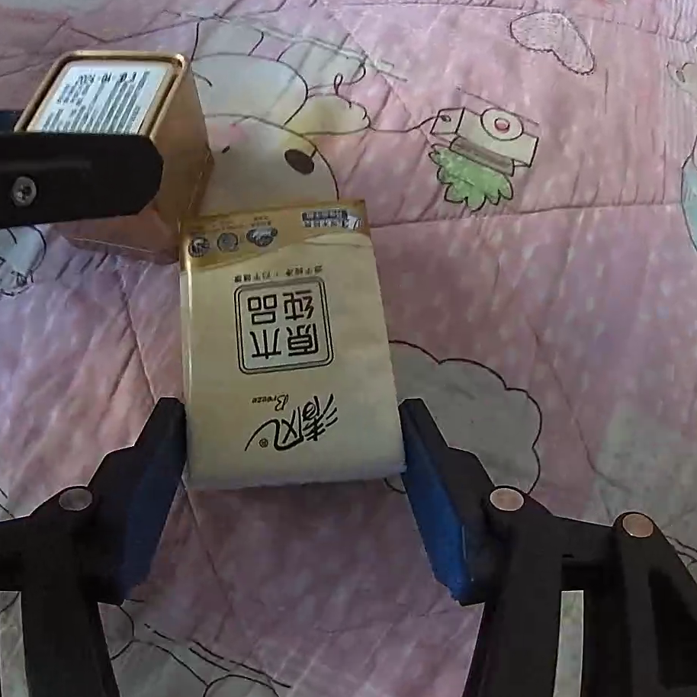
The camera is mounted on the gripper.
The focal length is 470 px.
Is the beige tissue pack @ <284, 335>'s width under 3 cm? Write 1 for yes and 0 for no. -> 0
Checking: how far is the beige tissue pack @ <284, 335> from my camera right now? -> 4.4 in.
